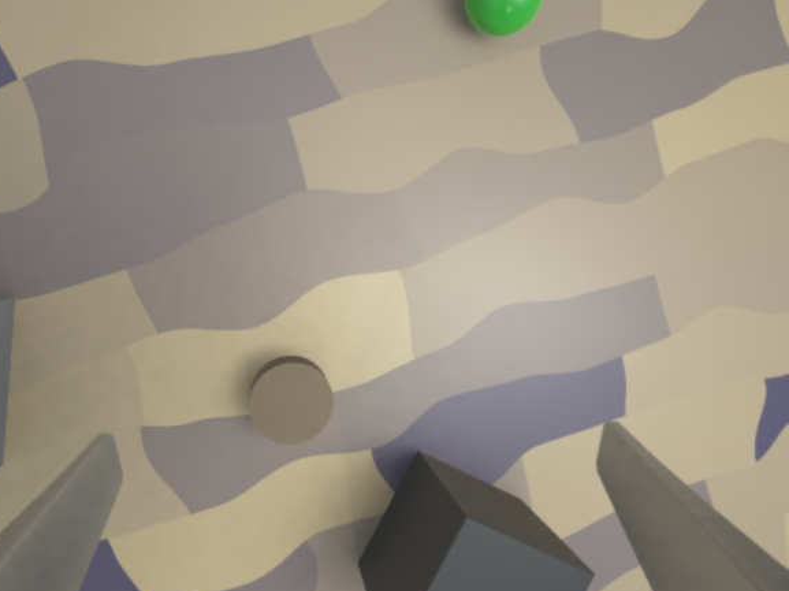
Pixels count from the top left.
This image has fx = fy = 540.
**how far do the fingers have to go forward to get to the cube at (466, 549)
A. 4.7 centimeters B. 3.1 centimeters**
B. 3.1 centimeters

**Which way, and how far, should the hand shift sideways to be centered on the cap?
A. 2.3 centimeters left B. 2.3 centimeters right**
A. 2.3 centimeters left

**In the image from the wrist camera, what shift lines the gripper up on the cube at (466, 549)?
A. 3.4 centimeters right, 6.7 centimeters up B. 3.4 centimeters left, 6.7 centimeters up C. 3.4 centimeters right, 6.7 centimeters down D. 3.4 centimeters left, 6.7 centimeters down**
C. 3.4 centimeters right, 6.7 centimeters down

**In gripper terms, how much left/right and up/down until the tool tip points at pixel (480, 526)?
A. 3.9 centimeters right, 6.0 centimeters down B. 3.9 centimeters left, 6.0 centimeters up C. 3.9 centimeters left, 6.0 centimeters down D. 3.9 centimeters right, 6.0 centimeters up**
A. 3.9 centimeters right, 6.0 centimeters down

